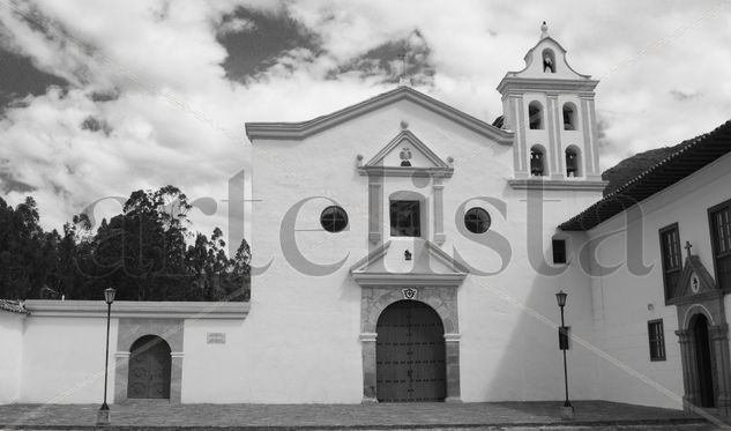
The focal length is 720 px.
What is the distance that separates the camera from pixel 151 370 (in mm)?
16641

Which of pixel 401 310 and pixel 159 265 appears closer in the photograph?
pixel 401 310

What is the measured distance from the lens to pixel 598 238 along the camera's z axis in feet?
59.2

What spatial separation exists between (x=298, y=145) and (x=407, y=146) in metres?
2.73

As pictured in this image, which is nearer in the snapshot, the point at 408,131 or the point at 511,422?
the point at 511,422

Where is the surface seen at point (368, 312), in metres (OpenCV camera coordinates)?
(0.08, 2.30, 17.16)

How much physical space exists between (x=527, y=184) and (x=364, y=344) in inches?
230

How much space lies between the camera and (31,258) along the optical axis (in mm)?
30984

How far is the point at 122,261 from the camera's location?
3106cm

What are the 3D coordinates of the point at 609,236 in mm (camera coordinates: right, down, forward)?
(5876, 501, 17438)

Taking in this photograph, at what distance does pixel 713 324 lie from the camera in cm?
1291

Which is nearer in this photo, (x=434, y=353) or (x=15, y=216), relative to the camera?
(x=434, y=353)

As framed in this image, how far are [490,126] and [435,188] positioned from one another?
223cm

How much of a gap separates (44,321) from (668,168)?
13.7 m

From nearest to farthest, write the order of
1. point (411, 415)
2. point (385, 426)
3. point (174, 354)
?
point (385, 426) → point (411, 415) → point (174, 354)

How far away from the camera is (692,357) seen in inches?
547

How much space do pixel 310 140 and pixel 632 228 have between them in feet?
25.8

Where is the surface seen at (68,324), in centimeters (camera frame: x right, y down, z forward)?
(-675, 247, 1645)

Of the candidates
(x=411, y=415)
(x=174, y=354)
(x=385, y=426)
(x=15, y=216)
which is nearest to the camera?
(x=385, y=426)

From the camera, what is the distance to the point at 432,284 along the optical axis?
17484 millimetres

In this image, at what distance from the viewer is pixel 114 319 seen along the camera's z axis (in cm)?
1659

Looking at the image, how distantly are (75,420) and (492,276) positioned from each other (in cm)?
995

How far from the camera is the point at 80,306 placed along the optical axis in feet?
53.8
